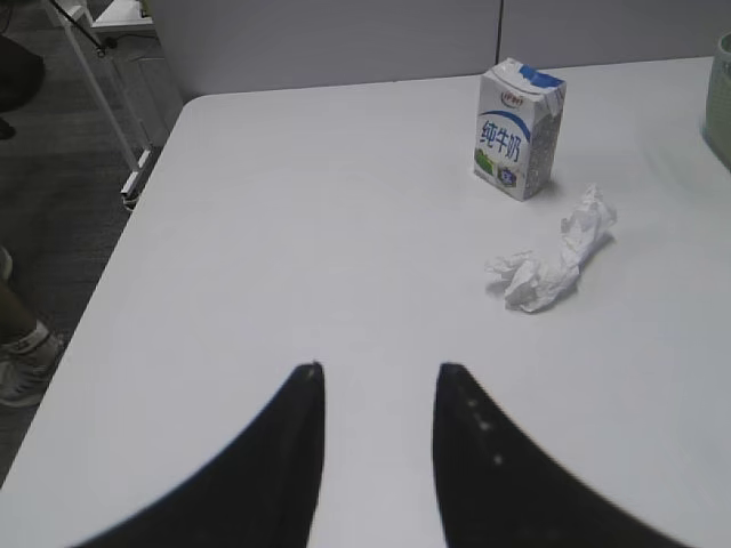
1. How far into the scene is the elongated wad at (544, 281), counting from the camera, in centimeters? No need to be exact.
About 43 centimeters.
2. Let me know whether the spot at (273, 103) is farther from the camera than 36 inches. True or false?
false
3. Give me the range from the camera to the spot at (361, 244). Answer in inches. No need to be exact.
19 inches.
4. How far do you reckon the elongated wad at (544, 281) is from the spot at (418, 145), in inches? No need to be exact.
Roughly 9 inches in a straight line.
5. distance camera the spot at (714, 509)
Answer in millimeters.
Maybe 316 millimeters.
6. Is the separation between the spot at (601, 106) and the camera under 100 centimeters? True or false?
true
